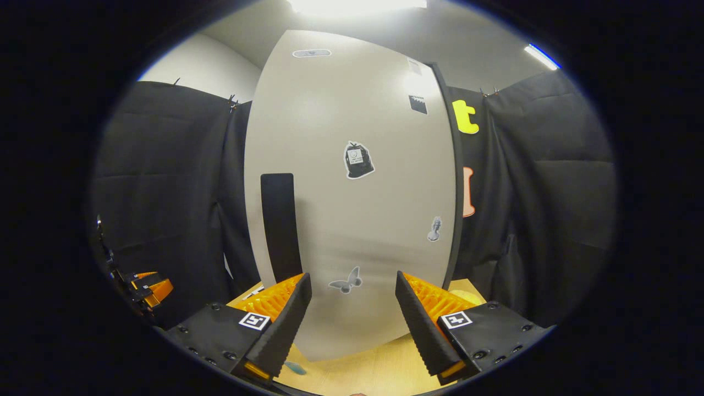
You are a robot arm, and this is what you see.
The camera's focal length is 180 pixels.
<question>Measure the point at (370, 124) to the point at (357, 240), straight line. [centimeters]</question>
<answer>~20.0 centimeters</answer>
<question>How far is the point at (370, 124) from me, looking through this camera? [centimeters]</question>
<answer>~24.6 centimeters</answer>
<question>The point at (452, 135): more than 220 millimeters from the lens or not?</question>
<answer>yes</answer>
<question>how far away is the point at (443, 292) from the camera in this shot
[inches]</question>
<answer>~3.8 inches</answer>
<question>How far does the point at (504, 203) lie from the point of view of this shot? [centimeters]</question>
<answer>~69.1 centimeters</answer>
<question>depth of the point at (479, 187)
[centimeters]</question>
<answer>~78.6 centimeters</answer>
